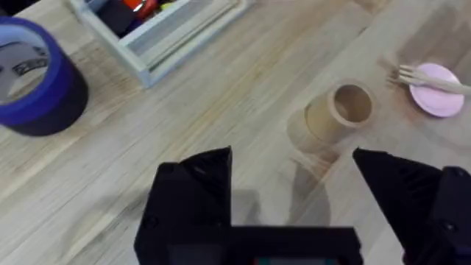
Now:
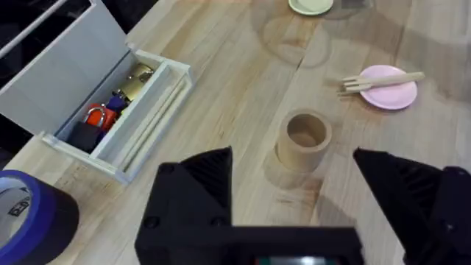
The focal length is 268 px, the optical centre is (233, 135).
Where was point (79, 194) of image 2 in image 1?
[92, 78]
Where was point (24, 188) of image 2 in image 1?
[39, 48]
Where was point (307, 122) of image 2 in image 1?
[355, 96]
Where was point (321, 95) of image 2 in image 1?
[371, 73]
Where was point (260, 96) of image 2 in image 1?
[310, 49]
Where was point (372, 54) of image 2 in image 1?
[435, 51]
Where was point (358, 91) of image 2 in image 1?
[408, 84]
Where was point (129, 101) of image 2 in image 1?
[173, 0]
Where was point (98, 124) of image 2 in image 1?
[135, 9]
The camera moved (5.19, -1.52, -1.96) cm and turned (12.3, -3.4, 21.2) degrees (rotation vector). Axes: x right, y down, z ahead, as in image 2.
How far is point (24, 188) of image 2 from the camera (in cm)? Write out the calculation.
In image 1: (39, 48)
Lens distortion: small
Corrected for the turn = (39, 48) rotated by (-12.3, 3.4, -21.2) degrees = (58, 177)
Parallax in x = 58 - 24 = 34 px
Pixels from centre = 58 - 233 = -175 px
Depth = (focal length * move right - pixels from centre * move ahead) / parallax = (268 * 5.19 - (-175) * (-1.96)) / 34 = (1390.92 - 343) / 34 = 1047.92 / 34 = 30.8 cm
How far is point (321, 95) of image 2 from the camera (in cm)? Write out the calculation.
In image 1: (371, 73)
Lens distortion: small
Corrected for the turn = (371, 73) rotated by (-12.3, 3.4, -21.2) degrees = (363, 82)
Parallax in x = 363 - 321 = 42 px
Pixels from centre = 363 - 233 = 130 px
Depth = (focal length * move right - pixels from centre * move ahead) / parallax = (268 * 5.19 - 130 * (-1.96)) / 42 = (1390.92 - (-254.8)) / 42 = 1645.72 / 42 = 39.2 cm
